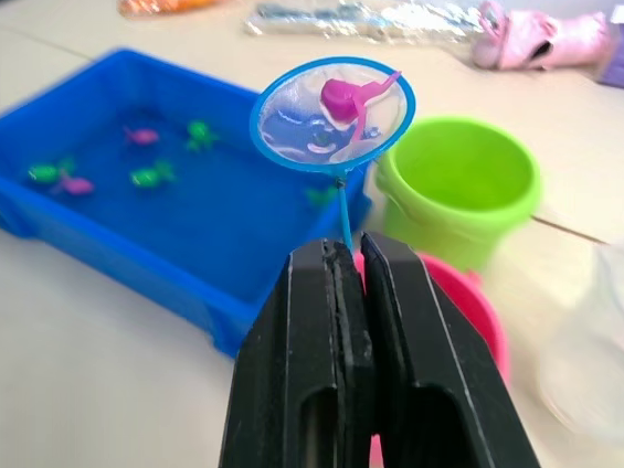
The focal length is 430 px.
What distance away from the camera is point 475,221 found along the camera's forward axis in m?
0.260

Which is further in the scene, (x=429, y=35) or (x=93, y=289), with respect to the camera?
(x=429, y=35)

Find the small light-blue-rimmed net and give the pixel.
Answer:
(330, 114)

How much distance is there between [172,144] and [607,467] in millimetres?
408

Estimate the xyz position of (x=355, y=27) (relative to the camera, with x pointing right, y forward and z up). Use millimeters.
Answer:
(58, 571, 279)

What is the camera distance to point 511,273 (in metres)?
0.319

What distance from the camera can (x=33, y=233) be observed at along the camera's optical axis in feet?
1.098

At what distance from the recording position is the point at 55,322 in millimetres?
301

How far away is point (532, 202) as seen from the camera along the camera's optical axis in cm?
26.6

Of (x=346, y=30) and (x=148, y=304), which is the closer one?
(x=148, y=304)

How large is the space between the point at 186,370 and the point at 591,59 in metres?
0.588

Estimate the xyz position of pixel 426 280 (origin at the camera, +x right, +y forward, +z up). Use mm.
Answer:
(19, 71, -8)

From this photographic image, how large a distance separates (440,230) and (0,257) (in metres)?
0.321

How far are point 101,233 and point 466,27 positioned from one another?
0.521m

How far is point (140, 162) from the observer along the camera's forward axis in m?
0.389

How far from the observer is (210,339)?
0.287 m

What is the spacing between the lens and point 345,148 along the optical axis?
0.625 ft

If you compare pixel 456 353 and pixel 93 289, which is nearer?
pixel 456 353
